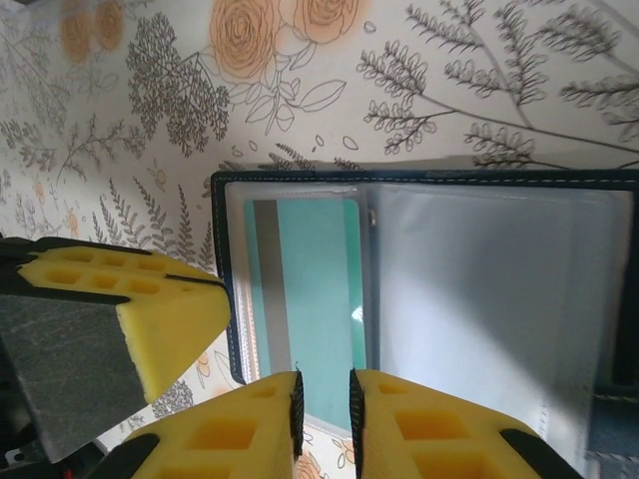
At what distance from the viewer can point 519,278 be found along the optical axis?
0.10 metres

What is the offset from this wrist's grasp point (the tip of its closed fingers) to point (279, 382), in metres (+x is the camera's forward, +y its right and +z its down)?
(-0.011, -0.010, -0.005)

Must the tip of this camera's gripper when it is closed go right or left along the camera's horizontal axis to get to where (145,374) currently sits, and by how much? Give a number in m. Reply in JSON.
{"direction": "left", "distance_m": 0.056}

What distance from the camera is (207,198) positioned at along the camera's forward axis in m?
0.19

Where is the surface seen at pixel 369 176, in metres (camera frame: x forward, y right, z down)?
(0.132, 0.016, -0.021)

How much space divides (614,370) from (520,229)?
41mm

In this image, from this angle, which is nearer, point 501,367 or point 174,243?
point 501,367

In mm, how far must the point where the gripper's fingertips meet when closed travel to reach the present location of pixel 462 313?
47

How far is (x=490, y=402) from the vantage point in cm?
11.5

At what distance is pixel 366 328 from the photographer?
13.5cm

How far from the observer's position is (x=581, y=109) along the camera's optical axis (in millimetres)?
96

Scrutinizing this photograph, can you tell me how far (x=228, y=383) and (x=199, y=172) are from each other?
111 millimetres

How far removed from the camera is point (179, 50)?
181mm

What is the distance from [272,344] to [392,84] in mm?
112

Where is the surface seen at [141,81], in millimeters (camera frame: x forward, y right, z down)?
(203, -95, -83)

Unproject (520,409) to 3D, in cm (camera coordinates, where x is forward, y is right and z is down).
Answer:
(11.0, 5.7, 4.9)

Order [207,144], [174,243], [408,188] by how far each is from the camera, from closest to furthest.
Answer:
1. [408,188]
2. [207,144]
3. [174,243]

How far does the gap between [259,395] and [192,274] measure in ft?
0.26

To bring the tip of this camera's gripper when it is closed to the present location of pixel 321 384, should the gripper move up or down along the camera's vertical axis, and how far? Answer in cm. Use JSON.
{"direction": "down", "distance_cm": 2.2}

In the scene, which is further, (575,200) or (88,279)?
(88,279)

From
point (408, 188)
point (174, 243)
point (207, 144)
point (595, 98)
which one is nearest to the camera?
point (595, 98)

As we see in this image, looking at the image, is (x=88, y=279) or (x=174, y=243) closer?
(x=88, y=279)

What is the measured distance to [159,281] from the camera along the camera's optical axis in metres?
0.13

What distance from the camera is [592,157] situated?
3.79 inches

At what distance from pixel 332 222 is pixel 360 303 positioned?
0.03 metres

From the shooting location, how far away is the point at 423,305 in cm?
12.0

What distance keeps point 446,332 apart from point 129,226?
0.653 feet
